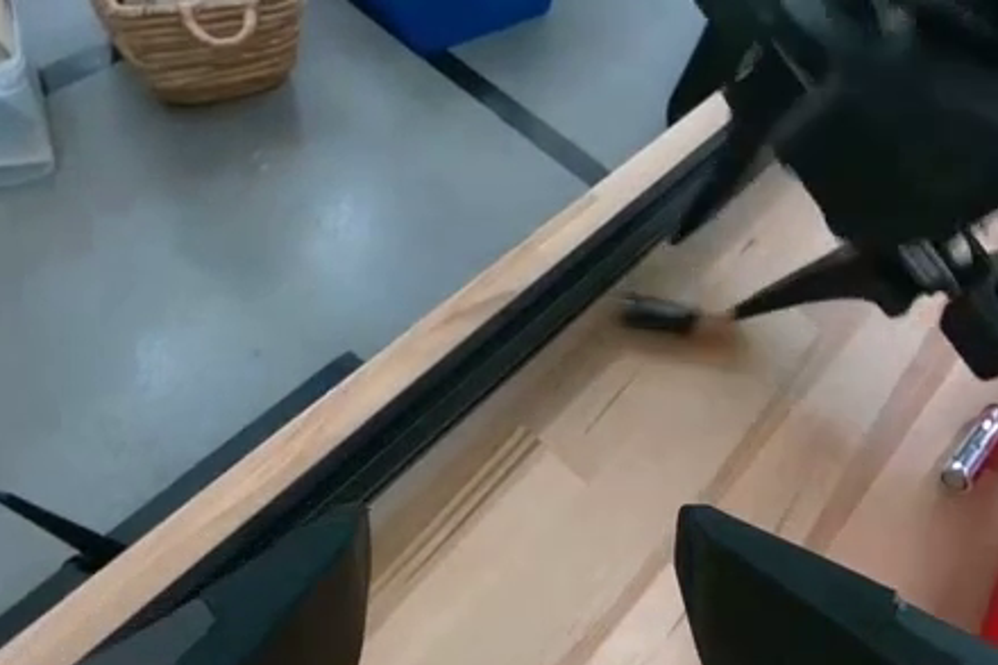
Input: How far must you still advance to be level with the black-and-copper battery at (994, 423)?
Output: 8.0 inches
Input: How far do I shift left or right to line up with the black-and-copper battery at (994, 423)?
Output: right: 8.7 inches
